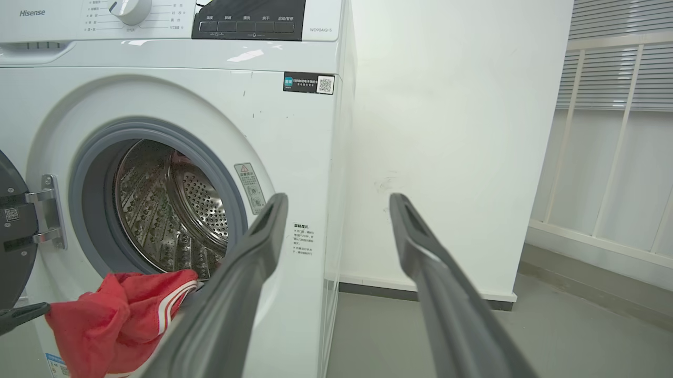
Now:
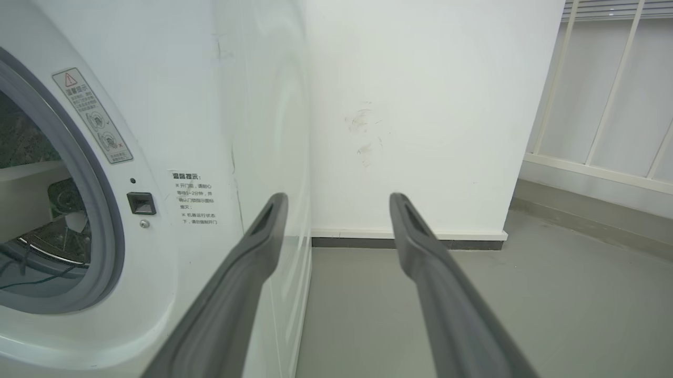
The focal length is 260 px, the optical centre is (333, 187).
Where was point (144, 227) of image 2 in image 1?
hidden
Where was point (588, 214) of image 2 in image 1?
[597, 283]
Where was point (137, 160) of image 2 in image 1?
hidden
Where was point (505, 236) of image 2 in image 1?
[514, 298]
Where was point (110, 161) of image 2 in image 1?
[253, 213]
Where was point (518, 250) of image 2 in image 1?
[527, 312]
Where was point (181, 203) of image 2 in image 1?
[294, 241]
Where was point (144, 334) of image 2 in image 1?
hidden
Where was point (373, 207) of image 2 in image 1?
[393, 259]
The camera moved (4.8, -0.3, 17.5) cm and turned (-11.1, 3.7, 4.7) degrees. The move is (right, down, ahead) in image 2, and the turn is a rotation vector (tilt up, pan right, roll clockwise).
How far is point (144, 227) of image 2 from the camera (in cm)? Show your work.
Same point in image 1: hidden, so can't triangulate
Estimated depth ≈ 25.1 cm
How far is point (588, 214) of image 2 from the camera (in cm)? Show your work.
Same point in image 1: (597, 283)
Lens distortion: too large to triangulate
Estimated depth ≈ 111.3 cm
